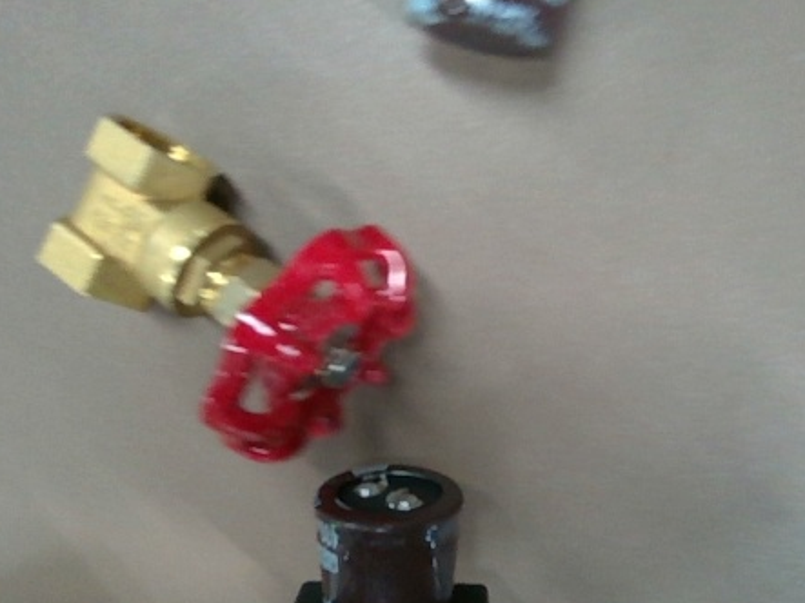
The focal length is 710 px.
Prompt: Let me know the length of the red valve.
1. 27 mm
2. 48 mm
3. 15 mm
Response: 2

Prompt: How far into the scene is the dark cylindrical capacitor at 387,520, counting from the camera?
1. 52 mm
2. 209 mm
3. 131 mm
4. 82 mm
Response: 3

